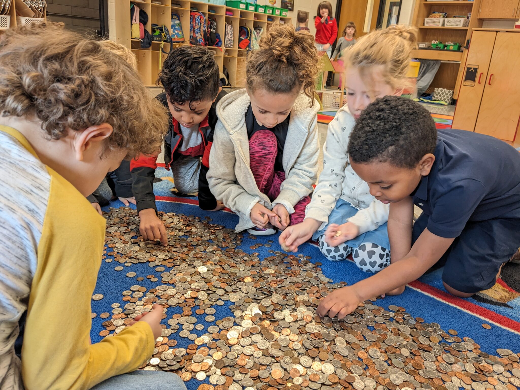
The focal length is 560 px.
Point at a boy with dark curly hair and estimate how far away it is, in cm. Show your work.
Position in the image: (181, 135)
Edge pixels: (158, 238), (200, 46)
Size in pixels = sqrt((200 - 158)^2 + (238 - 46)^2) = 197 px
Real size: about 60.3 cm
Depth = focal length * real size / size in pixels = 560 * 60.3 / 197 = 171.4 cm
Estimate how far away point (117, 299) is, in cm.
141.0
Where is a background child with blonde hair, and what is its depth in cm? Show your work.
Position in the image: (337, 178)
Edge pixels: (335, 259), (381, 30)
Size in pixels = sqrt((381 - 335)^2 + (259 - 30)^2) = 234 px
Real size: about 68.7 cm
Depth = focal length * real size / size in pixels = 560 * 68.7 / 234 = 164.4 cm
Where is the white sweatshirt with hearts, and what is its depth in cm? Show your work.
Position in the image: (343, 181)
Edge pixels: (336, 113), (359, 233)
Size in pixels = sqrt((359 - 336)^2 + (233 - 113)^2) = 122 px
Real size: about 37.9 cm
Depth = focal length * real size / size in pixels = 560 * 37.9 / 122 = 174.0 cm
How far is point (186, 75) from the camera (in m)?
1.608
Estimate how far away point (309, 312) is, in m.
1.394
